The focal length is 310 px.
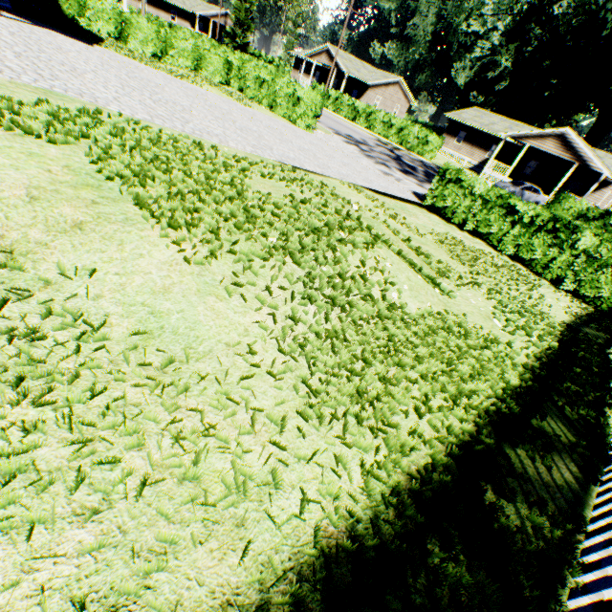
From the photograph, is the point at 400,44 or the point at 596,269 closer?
the point at 596,269

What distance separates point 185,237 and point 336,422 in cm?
184

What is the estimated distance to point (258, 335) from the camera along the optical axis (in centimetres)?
243

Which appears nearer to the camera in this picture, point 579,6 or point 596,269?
point 596,269

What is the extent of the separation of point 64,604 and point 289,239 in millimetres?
2884

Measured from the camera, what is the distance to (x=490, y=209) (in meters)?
11.4

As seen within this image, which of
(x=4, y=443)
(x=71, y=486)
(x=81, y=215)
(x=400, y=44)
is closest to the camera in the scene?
(x=71, y=486)

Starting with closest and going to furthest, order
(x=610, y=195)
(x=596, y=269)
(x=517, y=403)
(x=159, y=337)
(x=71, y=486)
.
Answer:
(x=71, y=486) < (x=159, y=337) < (x=517, y=403) < (x=596, y=269) < (x=610, y=195)

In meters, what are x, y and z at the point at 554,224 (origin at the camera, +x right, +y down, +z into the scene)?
(8.15, -2.69, 10.05)

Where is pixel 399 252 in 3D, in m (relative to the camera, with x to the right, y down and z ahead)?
(1.28, -0.73, 4.20)

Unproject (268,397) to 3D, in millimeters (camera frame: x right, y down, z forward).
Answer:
(-260, 628, 2105)

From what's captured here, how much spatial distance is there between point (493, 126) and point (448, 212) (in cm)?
3705

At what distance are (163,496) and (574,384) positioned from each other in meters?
5.31

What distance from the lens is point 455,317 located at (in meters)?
4.34

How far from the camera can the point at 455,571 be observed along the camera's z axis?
5.35ft

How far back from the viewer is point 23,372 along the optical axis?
1.68 m

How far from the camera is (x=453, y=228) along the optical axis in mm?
12305

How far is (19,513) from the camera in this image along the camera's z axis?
4.14 feet

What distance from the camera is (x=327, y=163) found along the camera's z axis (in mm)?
11570

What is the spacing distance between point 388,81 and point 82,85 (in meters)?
51.7

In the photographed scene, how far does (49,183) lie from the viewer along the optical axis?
2457 mm

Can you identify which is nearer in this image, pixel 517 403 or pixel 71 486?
pixel 71 486

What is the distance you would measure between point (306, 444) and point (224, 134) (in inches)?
333
